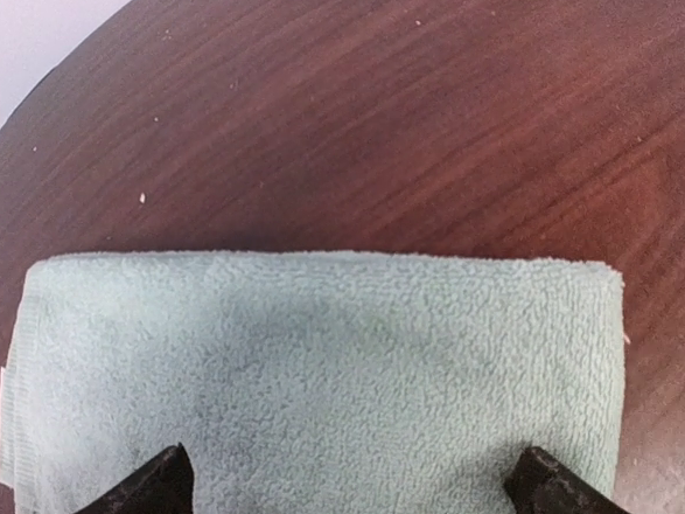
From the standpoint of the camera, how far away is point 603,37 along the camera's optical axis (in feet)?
0.449

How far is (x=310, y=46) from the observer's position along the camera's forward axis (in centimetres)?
18.1

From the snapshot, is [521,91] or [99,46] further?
[99,46]

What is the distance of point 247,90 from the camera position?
0.181 meters

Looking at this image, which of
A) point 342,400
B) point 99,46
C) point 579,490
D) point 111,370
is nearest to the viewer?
point 579,490

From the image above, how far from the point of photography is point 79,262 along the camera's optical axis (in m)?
0.146

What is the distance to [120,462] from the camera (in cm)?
11.2

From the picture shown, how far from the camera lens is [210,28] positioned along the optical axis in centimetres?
21.9

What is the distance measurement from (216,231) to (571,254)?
0.431ft

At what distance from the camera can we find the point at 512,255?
0.384ft

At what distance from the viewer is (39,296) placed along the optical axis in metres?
0.148

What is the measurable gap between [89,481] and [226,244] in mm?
111

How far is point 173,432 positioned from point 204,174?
0.360 ft

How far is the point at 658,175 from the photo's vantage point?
11.0 cm

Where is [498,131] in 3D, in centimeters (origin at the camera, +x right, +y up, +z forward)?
(5.8, 4.7, 13.4)

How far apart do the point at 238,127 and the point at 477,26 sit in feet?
0.403

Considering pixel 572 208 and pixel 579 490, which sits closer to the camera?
pixel 579 490

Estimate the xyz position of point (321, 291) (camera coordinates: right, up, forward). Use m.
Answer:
(-0.006, -0.010, 0.114)

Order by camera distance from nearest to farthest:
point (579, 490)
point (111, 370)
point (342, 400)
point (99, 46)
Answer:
point (579, 490) < point (342, 400) < point (111, 370) < point (99, 46)

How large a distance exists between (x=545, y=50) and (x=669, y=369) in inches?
5.40

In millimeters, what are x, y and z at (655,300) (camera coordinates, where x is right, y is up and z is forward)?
(100, -13, 98)

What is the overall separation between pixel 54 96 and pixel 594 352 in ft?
1.369
